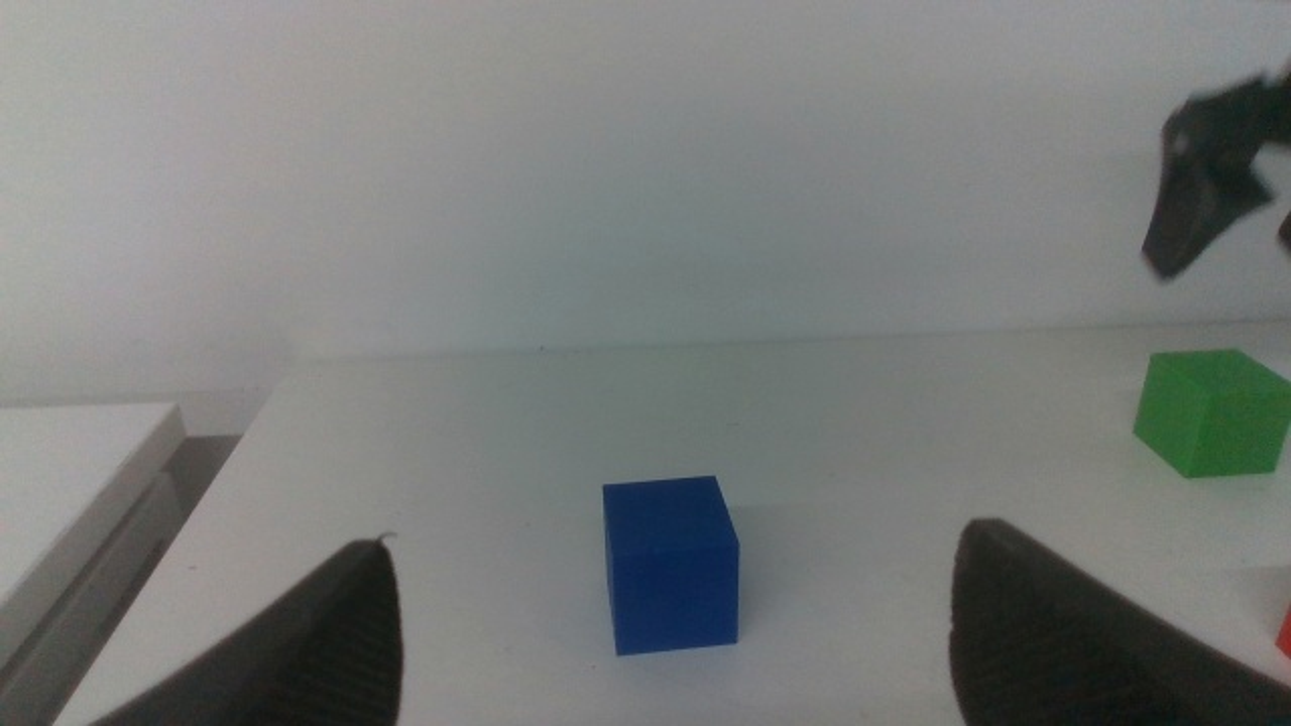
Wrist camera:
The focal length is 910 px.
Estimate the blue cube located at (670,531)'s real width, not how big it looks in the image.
Close to 5.1 cm.
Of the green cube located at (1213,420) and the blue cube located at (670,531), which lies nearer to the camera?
The blue cube is nearer.
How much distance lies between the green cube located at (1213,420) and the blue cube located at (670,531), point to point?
About 29.3 cm.
